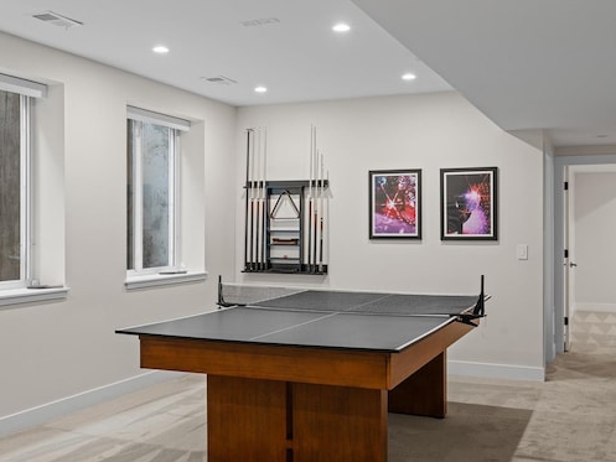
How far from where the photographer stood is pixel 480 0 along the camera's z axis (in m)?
2.55

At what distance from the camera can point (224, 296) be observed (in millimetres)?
5151

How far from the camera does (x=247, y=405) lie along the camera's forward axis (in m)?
3.64

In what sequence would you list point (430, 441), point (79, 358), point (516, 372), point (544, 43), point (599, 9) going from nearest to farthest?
point (599, 9) → point (544, 43) → point (430, 441) → point (79, 358) → point (516, 372)

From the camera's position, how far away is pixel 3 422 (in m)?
4.21

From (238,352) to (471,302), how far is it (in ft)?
6.61

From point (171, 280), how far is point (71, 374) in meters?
1.30

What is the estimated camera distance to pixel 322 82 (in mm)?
5688

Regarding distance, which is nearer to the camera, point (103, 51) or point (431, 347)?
point (431, 347)

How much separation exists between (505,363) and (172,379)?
278cm

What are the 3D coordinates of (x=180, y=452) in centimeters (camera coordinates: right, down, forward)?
(-71, 123, 391)

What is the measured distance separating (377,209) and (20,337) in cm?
322

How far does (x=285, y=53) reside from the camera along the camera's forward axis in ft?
15.6

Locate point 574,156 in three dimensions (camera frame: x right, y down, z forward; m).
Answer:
(2.60, -0.73, 6.97)

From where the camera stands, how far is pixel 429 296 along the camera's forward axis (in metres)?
4.95

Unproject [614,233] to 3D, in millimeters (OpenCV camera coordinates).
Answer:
(4450, 37, 10364)

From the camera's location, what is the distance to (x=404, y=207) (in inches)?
246

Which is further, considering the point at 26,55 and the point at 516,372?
the point at 516,372

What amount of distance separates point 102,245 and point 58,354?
84cm

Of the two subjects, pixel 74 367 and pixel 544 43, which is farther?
pixel 74 367

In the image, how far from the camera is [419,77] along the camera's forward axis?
550 cm

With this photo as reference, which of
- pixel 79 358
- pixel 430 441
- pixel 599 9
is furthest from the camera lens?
pixel 79 358

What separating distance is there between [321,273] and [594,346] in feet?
10.4
